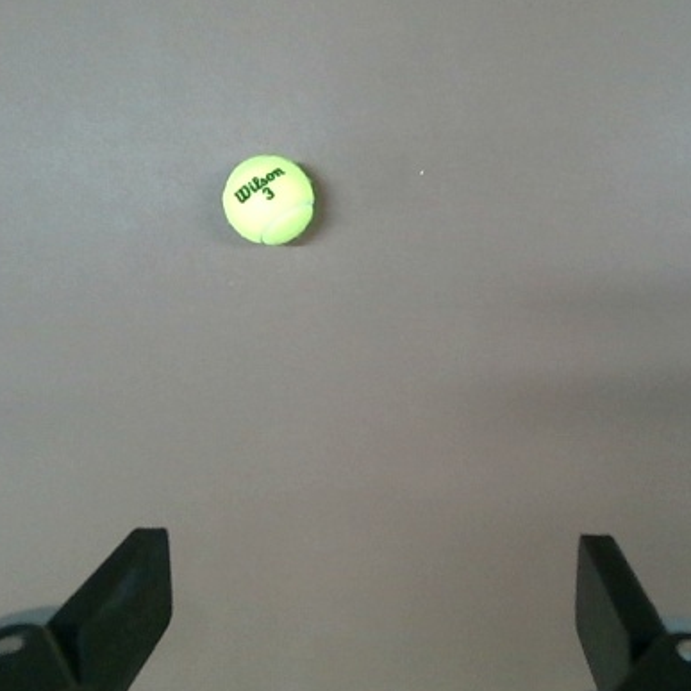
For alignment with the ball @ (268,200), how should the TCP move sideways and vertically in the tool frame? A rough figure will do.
left by 10 cm and up by 11 cm
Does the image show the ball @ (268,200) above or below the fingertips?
above
